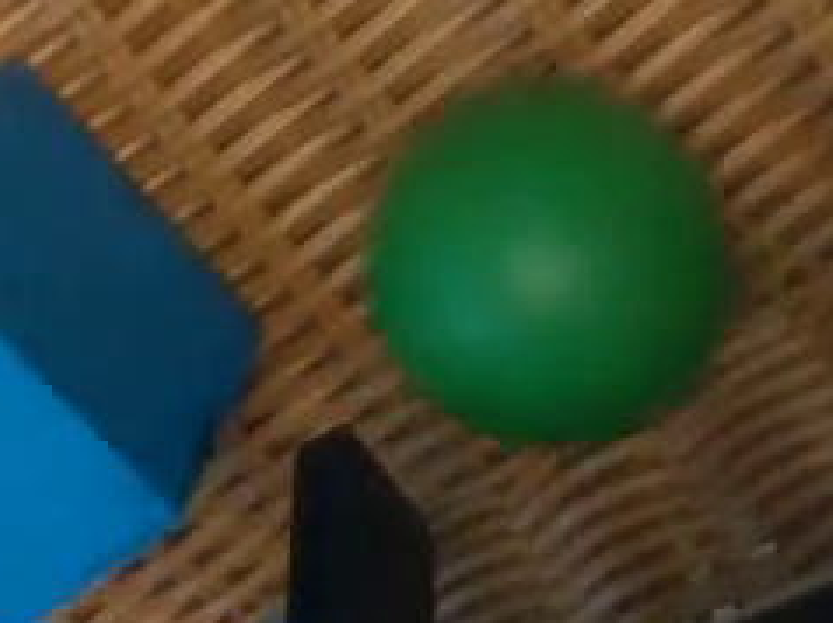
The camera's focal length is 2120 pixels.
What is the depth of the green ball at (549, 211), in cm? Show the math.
Real size: about 4.4 cm
Opposite edges: (549, 78), (549, 439)
Apparent size = 439 - 78 = 361 px
Distance = focal length * real size / apparent size = 2120 * 4.4 / 361 = 25.8 cm
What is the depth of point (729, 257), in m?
0.264
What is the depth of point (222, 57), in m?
0.277
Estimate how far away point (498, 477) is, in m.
0.306
